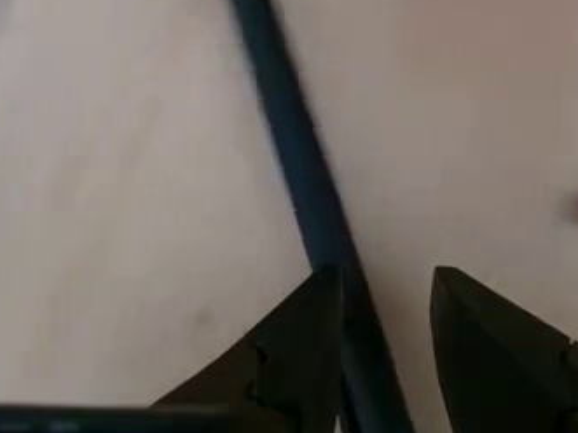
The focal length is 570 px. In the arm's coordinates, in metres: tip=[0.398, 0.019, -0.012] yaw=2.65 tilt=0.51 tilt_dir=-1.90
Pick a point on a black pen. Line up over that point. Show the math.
Black pen: at (297, 175)
Where the gripper would land: (370, 294)
Offset right in the image ≈ -0.012 m
Offset up in the image ≈ 0.021 m
Image right, in the arm's axes = (cos(yaw), sin(yaw)) = (cos(2.65), sin(2.65)) = (-0.882, 0.472)
Image up, in the arm's axes = (-sin(yaw), cos(yaw)) = (-0.472, -0.882)
Move = offset right × image right + offset up × image up = -0.012 × (-0.882, 0.472) + 0.021 × (-0.472, -0.882) = (0.001, -0.024) m
Goal = tip + move = (0.398, 0.019) + (0.001, -0.024) = (0.399, -0.005) m
Distance to move = √(0.001² + (-0.024)²) = 0.024 m
Lined up before the move (within 0.02 m)? 0.024 ≥ 0.02, so no
